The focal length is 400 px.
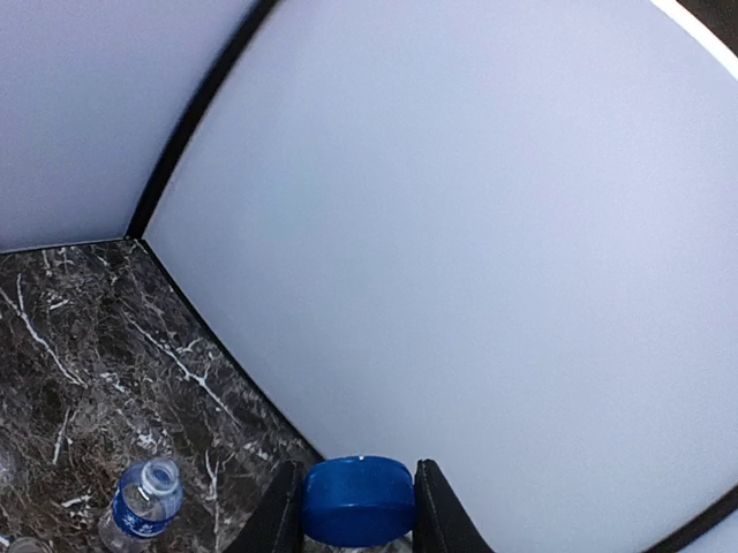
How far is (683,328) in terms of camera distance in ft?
1.365

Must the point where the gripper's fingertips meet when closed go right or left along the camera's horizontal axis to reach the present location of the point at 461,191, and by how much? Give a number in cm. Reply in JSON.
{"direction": "right", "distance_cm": 13.9}

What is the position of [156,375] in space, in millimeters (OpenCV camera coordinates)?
(-312, 150, 543)

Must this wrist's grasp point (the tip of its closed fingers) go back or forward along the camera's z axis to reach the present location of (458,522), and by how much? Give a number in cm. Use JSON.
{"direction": "back", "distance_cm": 3.0}

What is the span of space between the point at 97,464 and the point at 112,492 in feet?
0.134

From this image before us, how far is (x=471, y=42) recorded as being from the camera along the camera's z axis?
449 mm

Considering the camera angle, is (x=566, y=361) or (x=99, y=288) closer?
(x=566, y=361)

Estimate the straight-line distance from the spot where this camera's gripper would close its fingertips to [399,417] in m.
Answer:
0.572

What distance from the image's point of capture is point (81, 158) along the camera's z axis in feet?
1.850

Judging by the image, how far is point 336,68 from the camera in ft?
1.765

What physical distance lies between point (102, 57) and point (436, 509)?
27.56 inches

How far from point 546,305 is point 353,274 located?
0.288m

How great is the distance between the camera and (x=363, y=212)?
1.891 ft

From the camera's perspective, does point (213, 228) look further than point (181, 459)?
Yes

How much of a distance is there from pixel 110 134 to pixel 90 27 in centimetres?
21.7

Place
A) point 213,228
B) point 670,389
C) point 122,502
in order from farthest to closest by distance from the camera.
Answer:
1. point 213,228
2. point 670,389
3. point 122,502

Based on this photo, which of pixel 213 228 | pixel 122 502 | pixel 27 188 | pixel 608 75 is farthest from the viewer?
pixel 213 228

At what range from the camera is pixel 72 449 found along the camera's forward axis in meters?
0.373

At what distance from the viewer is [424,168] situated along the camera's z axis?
524mm

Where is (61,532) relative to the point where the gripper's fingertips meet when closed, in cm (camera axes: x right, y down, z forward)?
(-33.3, 23.4, 19.6)

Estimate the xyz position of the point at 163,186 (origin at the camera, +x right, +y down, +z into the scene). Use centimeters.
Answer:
(-40.8, -19.1, 74.3)

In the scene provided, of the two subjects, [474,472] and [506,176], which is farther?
[474,472]

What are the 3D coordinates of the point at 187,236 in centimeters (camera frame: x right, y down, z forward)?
(-34.3, -8.2, 74.0)

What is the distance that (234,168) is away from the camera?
0.656 meters

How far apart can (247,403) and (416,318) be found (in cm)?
30.7

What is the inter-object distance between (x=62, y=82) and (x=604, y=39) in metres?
0.769

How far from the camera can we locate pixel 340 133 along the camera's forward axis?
56.1 centimetres
